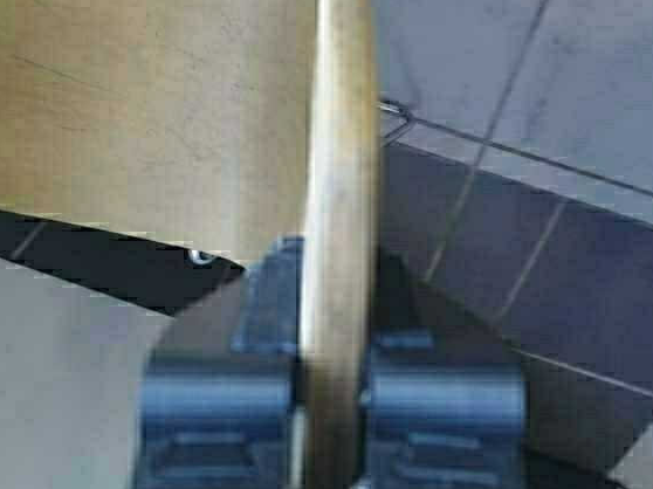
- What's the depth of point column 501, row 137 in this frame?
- about 903 mm
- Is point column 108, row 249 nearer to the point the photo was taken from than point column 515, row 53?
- no
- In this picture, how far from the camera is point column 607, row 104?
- about 853 mm
